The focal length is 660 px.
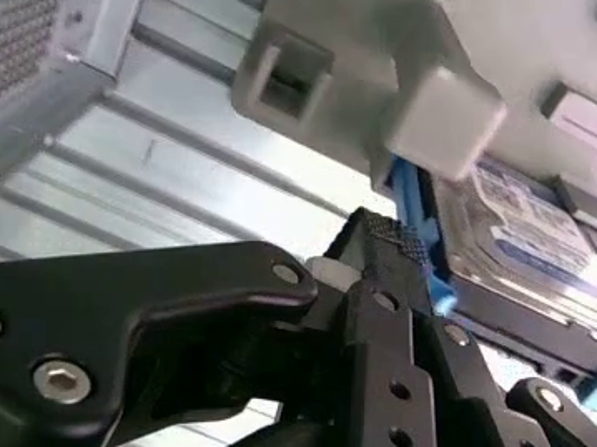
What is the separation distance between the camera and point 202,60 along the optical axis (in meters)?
0.343

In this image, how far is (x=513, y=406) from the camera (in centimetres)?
11.2

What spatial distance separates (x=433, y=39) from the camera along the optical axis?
0.774ft

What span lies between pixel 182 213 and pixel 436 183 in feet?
0.561

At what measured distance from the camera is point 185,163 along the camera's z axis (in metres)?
0.369

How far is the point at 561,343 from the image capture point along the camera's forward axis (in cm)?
21.4

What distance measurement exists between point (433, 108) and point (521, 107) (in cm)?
15.5

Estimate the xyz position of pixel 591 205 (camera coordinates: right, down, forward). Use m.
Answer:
(0.147, -0.009, 0.326)

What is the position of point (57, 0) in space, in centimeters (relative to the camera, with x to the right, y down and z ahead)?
(-9.2, -8.4, 26.5)

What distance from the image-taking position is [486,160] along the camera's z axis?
13.07 inches

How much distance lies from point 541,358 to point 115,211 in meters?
0.258

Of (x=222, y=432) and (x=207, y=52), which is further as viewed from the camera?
(x=222, y=432)

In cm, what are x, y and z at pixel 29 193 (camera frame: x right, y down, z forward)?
(-15.3, -1.6, 38.7)

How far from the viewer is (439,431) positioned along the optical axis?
10.4cm

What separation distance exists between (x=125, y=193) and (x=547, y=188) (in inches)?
9.07

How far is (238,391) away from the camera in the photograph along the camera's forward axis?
0.351 ft

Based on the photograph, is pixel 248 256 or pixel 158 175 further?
pixel 158 175

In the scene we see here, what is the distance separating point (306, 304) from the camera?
0.364 ft

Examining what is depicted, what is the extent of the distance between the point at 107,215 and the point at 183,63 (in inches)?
4.01

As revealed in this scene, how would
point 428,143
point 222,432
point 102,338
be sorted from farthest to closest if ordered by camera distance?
point 222,432 → point 428,143 → point 102,338

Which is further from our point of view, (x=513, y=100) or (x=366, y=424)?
(x=513, y=100)

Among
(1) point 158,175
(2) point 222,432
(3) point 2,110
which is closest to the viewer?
(3) point 2,110

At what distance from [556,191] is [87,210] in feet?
0.851
